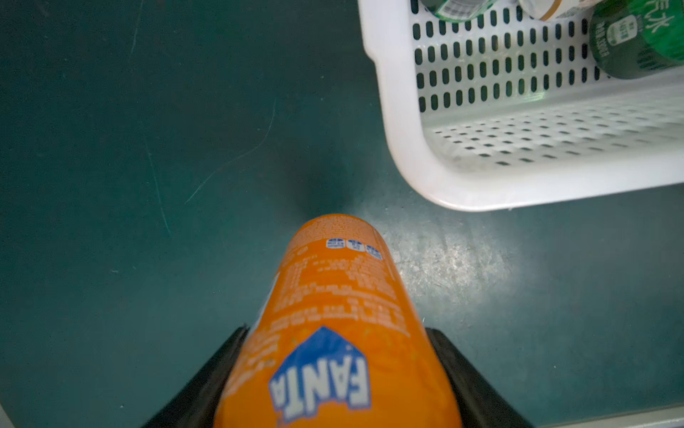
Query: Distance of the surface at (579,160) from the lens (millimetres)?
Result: 99 millimetres
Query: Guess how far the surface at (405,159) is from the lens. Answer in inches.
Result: 3.7 inches
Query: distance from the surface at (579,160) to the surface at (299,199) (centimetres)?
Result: 16.9 centimetres
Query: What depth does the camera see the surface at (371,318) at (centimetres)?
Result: 6.4 centimetres
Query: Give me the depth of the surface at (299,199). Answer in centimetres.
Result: 20.2 centimetres
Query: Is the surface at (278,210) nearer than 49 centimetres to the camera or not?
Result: yes
